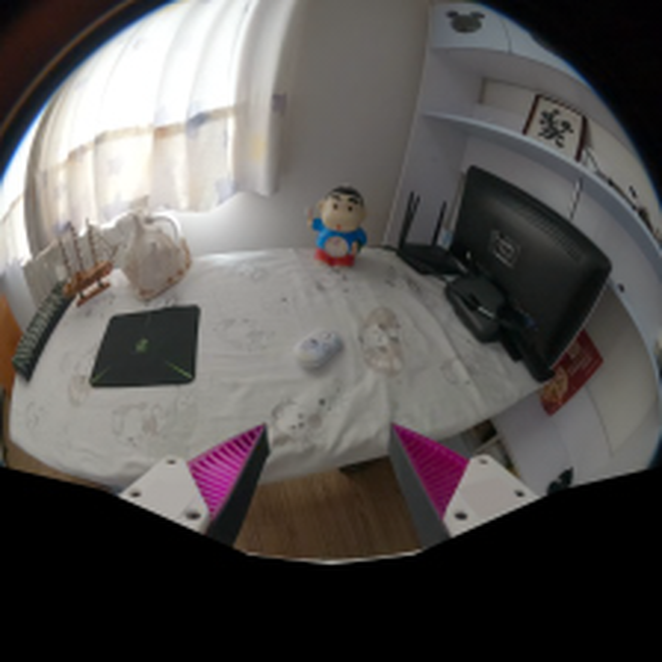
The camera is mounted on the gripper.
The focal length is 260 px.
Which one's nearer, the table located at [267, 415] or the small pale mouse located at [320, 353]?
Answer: The table
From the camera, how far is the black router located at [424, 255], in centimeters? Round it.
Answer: 80 cm
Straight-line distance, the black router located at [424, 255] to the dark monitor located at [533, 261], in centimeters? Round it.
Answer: 41 cm
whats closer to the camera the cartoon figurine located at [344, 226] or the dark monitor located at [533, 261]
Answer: The dark monitor
